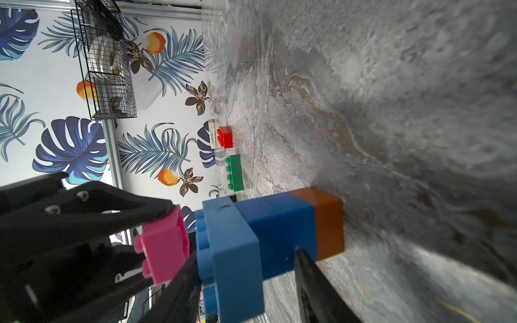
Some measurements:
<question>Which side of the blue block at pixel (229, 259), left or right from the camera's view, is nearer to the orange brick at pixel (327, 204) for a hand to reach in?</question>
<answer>right</answer>
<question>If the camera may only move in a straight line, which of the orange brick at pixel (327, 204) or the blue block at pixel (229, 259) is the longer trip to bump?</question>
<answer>the orange brick</answer>
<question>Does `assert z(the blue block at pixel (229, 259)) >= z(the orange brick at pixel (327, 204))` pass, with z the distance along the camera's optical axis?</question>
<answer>no</answer>
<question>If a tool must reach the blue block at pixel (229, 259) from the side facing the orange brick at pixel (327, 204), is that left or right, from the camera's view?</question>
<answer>right</answer>
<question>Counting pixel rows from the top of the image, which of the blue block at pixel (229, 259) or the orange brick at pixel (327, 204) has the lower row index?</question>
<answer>the orange brick</answer>
